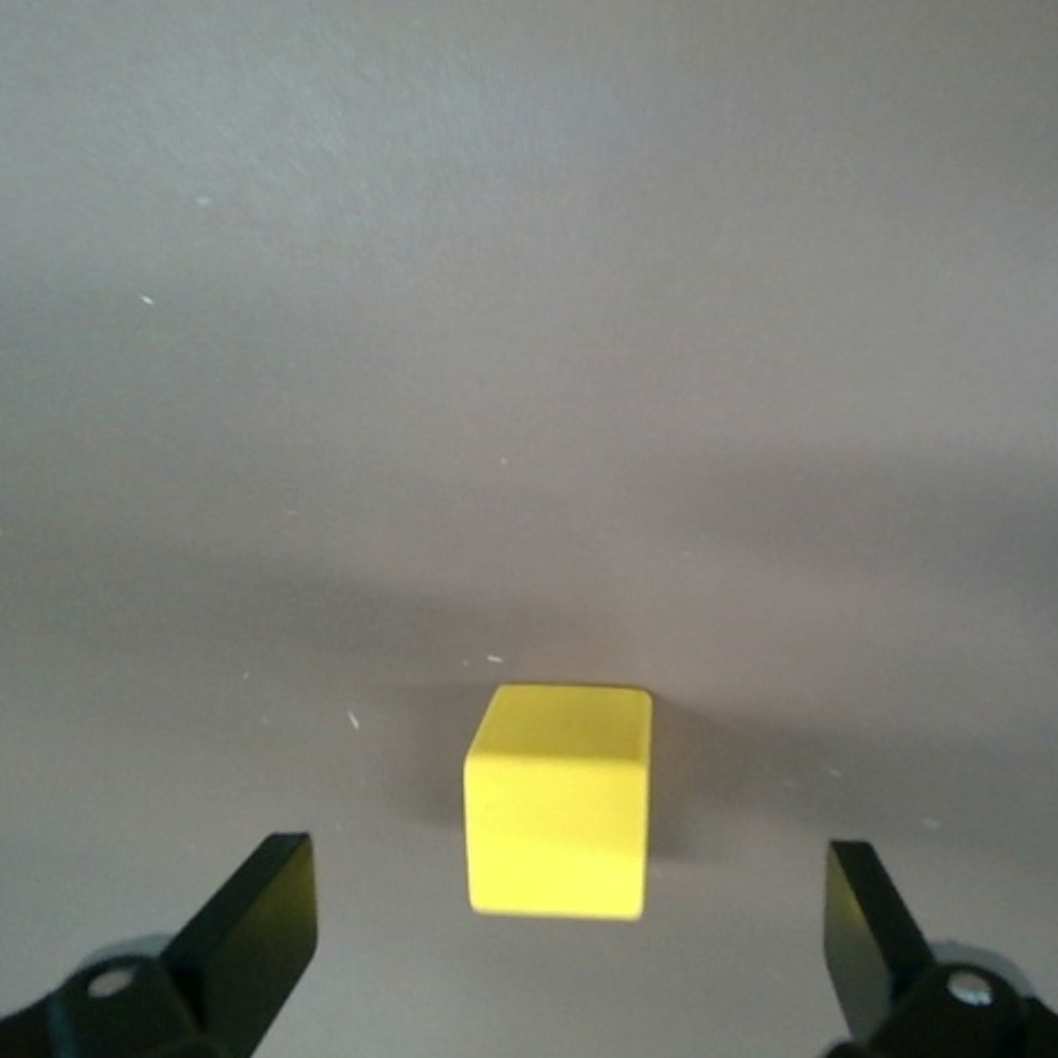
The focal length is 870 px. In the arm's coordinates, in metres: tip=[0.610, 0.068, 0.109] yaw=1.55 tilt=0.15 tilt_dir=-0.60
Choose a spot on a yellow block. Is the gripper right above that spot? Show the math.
Yellow block: pixel (557, 764)
Going straight down, the gripper lands at: (626, 649)
Error right in the picture ≈ -0.015 m
Error up in the picture ≈ -0.014 m
Picture right, in the arm's axes = (cos(yaw), sin(yaw)) = (cos(1.55), sin(1.55)) = (0.021, 1.000)
Picture up, in the arm's axes = (-sin(yaw), cos(yaw)) = (-1.000, 0.021)
Move = error right × picture right + error up × picture up = -0.015 × (0.021, 1.000) + (-0.014) × (-1.000, 0.021) = (0.014, -0.015) m
Target = tip + move = (0.610, 0.068) + (0.014, -0.015) = (0.624, 0.053) m
Distance to move = √(0.014² + (-0.015)²) = 0.021 m
Lined up (within 0.02 m)? 0.021 ≥ 0.02, so no
